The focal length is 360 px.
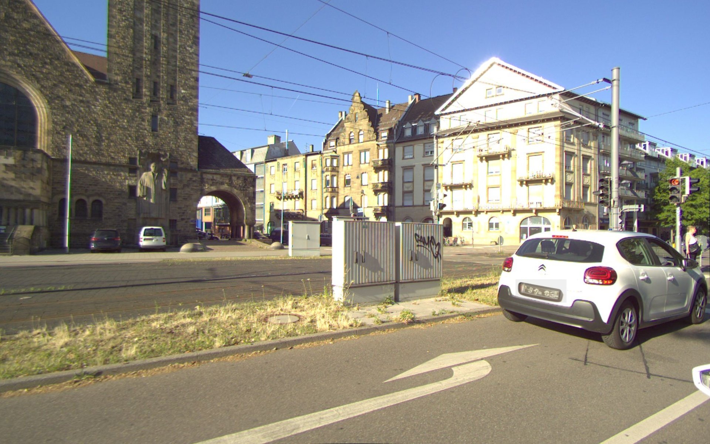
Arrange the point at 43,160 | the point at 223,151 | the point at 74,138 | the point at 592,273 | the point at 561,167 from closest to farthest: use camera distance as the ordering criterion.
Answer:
the point at 592,273 → the point at 43,160 → the point at 74,138 → the point at 223,151 → the point at 561,167

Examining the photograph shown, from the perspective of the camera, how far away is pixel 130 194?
3107cm

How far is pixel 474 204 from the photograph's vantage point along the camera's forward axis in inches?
1960

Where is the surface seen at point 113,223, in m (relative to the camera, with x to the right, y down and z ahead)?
(-20.24, -0.08, 30.18)

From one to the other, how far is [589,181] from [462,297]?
168 ft

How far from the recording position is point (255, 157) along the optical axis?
3006 inches

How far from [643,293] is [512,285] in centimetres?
165

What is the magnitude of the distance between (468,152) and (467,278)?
44.7 metres

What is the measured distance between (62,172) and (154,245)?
388 inches

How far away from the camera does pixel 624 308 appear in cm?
463

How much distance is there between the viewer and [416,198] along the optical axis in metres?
55.4

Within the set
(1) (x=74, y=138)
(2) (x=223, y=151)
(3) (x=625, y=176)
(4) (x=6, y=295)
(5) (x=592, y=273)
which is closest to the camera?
(5) (x=592, y=273)

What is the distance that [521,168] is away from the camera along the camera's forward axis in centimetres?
4712

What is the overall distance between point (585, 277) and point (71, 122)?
3618cm

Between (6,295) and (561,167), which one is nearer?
(6,295)

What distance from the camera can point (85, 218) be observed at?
2925cm

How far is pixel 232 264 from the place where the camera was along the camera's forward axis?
1392cm

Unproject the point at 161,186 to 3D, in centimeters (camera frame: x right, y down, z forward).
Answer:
(-1715, -320, 3174)

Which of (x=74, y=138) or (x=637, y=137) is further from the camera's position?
(x=637, y=137)

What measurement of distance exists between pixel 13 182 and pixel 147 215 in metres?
8.70

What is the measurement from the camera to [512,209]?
47.6 m

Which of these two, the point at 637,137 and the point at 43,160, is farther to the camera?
the point at 637,137

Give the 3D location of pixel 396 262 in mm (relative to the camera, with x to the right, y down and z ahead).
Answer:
(714, 677, 6783)
